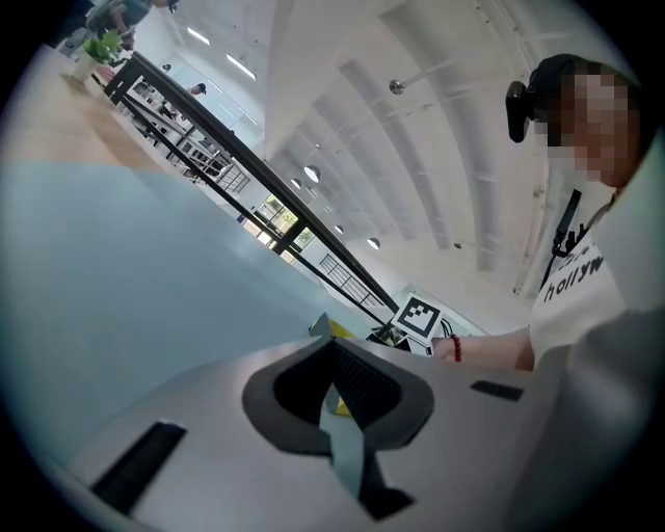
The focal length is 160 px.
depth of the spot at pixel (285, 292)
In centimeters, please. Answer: approximately 44.7 cm
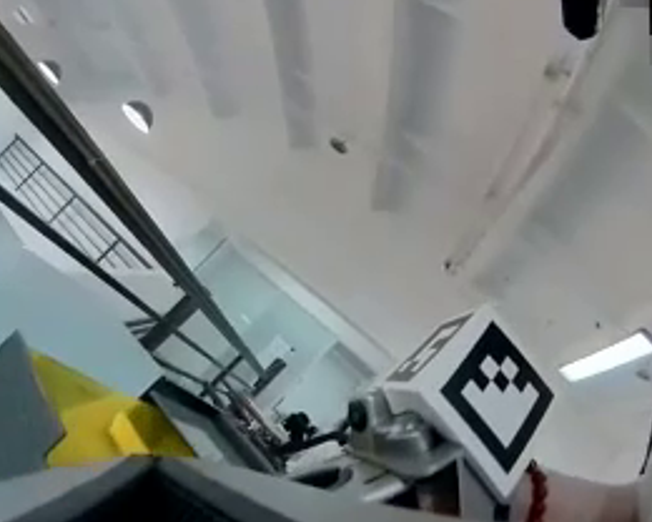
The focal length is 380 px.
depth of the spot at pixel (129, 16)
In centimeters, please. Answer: approximately 418.7 cm
